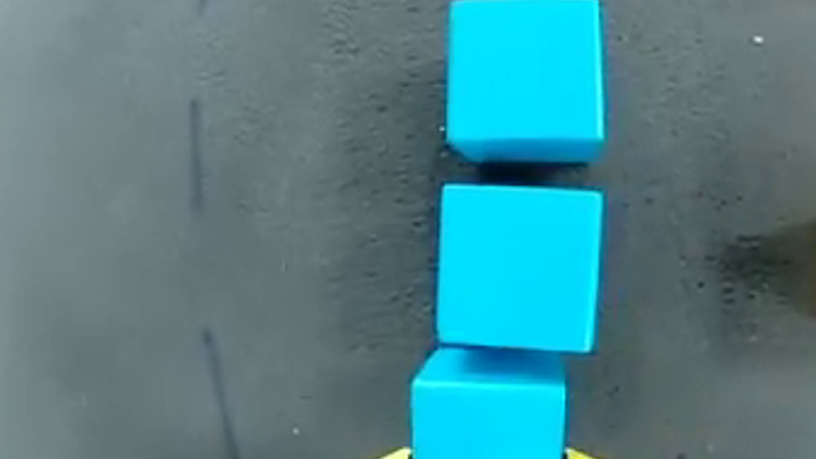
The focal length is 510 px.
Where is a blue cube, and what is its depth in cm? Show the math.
Pixel: (525, 54)
Endpoints: (447, 79), (602, 79)
Size in pixels = 602 - 447 = 155 px
Physical size: about 2.9 cm
Distance from the camera = focal length * physical size / size in pixels = 510 * 2.9 / 155 = 9.5 cm
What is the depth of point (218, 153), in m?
0.131
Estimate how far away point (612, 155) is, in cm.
11.8
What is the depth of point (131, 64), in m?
0.135
